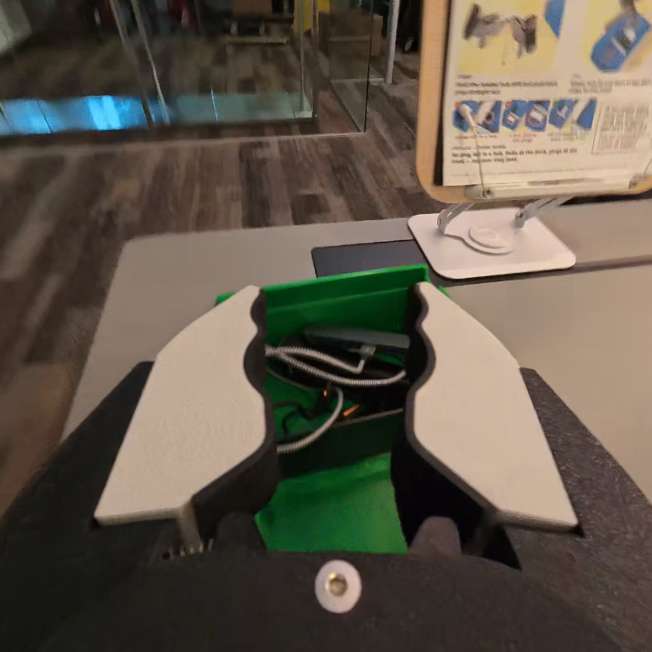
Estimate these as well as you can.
What distance is the desk at (606, 377) from the camera at? 42.1 cm
Of pixel (319, 505) and pixel (36, 214), which one is farther from the camera? pixel (36, 214)
Is pixel (89, 319) out past 70 cm from the camera? Answer yes or no. yes
Measure the straight-line distance from pixel (159, 19) to the desk at (606, 377). 652.1 cm
Compute the depth of pixel (159, 19) in camera coordinates. 496.3 cm
Tell me the distance between the camera and pixel (24, 633). 5.1 cm
